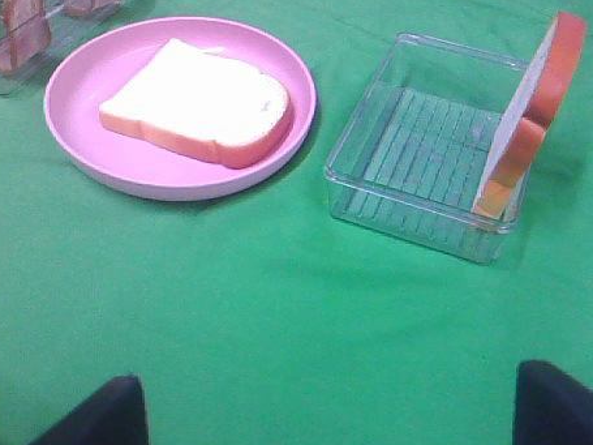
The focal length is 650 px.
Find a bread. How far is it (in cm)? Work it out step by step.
Pixel: (201, 105)
Endpoints: (130, 79), (285, 133)
Size in the image = √((285 − 130)² + (133 − 79)²) = 164 px
True size ≈ 13.2 cm
Depth = focal length × true size / size in the image = 650 × 13.2 / 164 = 52.3 cm
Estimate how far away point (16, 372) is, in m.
0.378
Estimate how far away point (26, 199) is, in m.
0.464
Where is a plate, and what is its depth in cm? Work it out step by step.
Pixel: (132, 166)
Endpoints: (44, 108), (314, 108)
Size in the image = 314 − 44 = 270 px
True size ≈ 20.2 cm
Depth = focal length × true size / size in the image = 650 × 20.2 / 270 = 48.6 cm
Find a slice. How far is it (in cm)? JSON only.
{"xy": [537, 98], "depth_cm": 39.5}
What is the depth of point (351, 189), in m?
0.445
